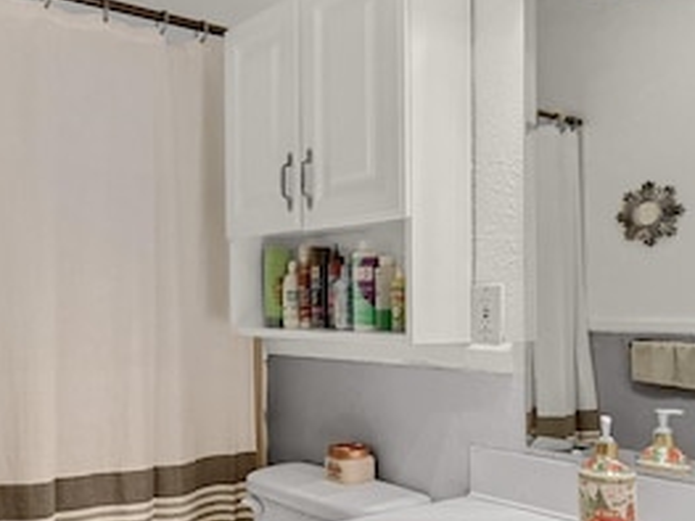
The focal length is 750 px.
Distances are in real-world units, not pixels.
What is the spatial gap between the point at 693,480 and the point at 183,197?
141cm

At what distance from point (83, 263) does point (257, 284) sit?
467 millimetres

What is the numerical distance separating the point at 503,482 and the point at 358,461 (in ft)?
1.25

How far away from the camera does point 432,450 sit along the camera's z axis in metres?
1.75

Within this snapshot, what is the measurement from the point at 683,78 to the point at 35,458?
158 centimetres

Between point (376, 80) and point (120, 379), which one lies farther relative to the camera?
point (120, 379)

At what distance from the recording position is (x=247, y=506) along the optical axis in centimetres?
216

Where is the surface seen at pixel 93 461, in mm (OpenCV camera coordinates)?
(-670, 529, 1871)

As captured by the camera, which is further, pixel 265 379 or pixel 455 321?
pixel 265 379

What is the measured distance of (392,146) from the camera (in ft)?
5.18

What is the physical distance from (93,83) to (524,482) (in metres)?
1.42

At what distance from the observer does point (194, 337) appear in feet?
6.93

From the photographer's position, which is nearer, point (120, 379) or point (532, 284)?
point (532, 284)

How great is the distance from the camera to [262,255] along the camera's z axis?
6.72 feet

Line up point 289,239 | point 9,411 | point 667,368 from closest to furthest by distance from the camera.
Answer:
point 667,368, point 9,411, point 289,239

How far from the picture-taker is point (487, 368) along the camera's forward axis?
1663 mm

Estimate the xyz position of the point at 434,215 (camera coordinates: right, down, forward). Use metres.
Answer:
(0.17, -0.09, 1.61)

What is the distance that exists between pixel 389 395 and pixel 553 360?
17.8 inches

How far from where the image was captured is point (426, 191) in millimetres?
1589

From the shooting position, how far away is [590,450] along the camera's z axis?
145 cm

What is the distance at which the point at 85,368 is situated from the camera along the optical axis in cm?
188

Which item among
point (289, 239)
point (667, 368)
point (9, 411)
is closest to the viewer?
point (667, 368)

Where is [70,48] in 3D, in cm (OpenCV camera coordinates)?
(-72, -54, 191)
